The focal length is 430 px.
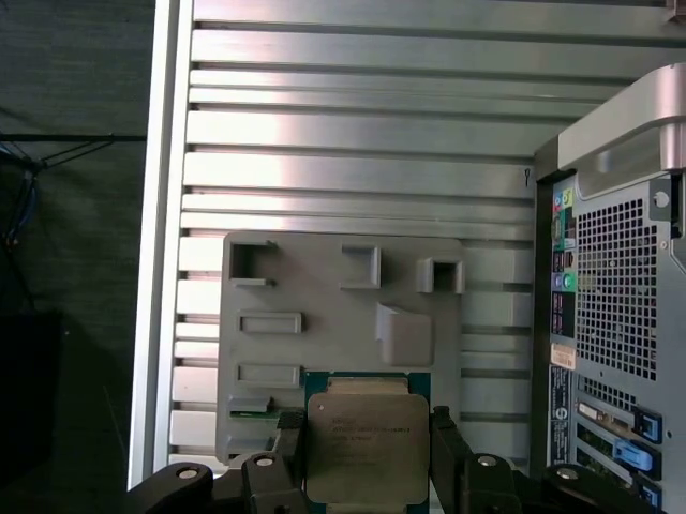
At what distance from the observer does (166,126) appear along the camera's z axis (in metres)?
0.40

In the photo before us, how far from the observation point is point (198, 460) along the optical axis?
38.1cm

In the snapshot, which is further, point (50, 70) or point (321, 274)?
point (50, 70)

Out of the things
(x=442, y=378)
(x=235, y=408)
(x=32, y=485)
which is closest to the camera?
(x=235, y=408)

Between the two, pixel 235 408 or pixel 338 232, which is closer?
pixel 235 408

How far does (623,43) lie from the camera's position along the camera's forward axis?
1.321 feet

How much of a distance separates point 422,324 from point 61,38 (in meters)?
1.56

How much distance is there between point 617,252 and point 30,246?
4.827 ft

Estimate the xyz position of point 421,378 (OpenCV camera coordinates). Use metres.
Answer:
(0.032, 0.047, 0.170)

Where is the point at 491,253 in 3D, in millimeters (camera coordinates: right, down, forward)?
(139, -8, 393)

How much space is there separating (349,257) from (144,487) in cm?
29.9

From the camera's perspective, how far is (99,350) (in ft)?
4.03

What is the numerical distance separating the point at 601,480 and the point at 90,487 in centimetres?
147.7

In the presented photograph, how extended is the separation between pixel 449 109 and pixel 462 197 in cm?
8.4

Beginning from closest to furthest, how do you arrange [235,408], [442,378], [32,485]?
[235,408] → [442,378] → [32,485]

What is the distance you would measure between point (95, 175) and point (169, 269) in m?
1.08

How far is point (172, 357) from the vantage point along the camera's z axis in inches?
15.33

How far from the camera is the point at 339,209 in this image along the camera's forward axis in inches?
15.58

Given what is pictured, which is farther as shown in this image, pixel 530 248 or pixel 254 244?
pixel 530 248

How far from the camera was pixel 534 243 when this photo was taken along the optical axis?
14.86 inches

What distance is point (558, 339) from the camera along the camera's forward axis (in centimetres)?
35.7

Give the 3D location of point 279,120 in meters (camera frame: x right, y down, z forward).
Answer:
(-0.058, -0.133, 0.400)

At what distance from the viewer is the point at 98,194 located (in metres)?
1.26
